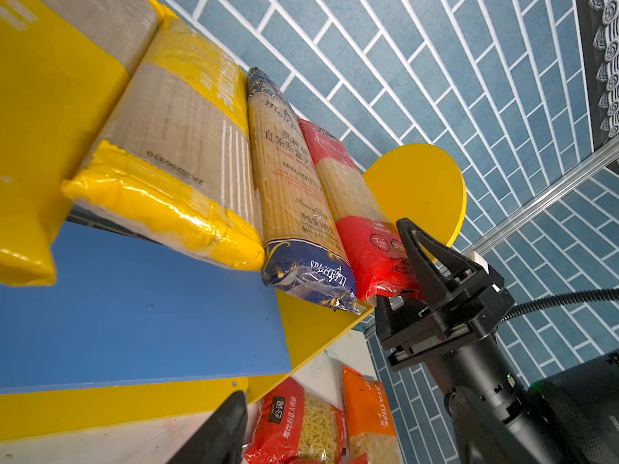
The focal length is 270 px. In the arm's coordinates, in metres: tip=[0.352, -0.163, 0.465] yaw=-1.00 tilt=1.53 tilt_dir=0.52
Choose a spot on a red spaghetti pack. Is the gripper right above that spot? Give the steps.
Red spaghetti pack: at (368, 233)
Going straight down, the gripper lands at: (304, 429)
Gap right in the image ≈ 0.030 m
Gap up in the image ≈ 0.152 m
Image right, in the arm's axes = (cos(yaw), sin(yaw)) = (cos(-1.00), sin(-1.00)) = (0.540, -0.841)
Image up, in the arm's axes = (-sin(yaw), cos(yaw)) = (0.841, 0.540)
Move = gap right × image right + gap up × image up = 0.030 × (0.540, -0.841) + 0.152 × (0.841, 0.540) = (0.144, 0.057) m
Goal = tip + move = (0.352, -0.163) + (0.144, 0.057) = (0.496, -0.106) m
Length of the move = √(0.144² + 0.057²) = 0.155 m
Lined up (within 0.02 m)? 0.155 ≥ 0.02, so no
